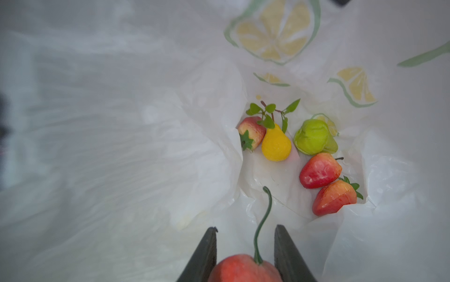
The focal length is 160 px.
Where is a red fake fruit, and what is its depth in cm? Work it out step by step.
Pixel: (243, 268)
Edges: (214, 268), (275, 268)
Size in pixels = 275 - 214 = 61 px
Physical size ~ 2.9 cm
Depth = focal length * physical size / size in pixels = 160 * 2.9 / 61 = 7.6 cm
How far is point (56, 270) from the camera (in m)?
0.191
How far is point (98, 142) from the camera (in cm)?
26.8
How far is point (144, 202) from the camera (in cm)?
24.1
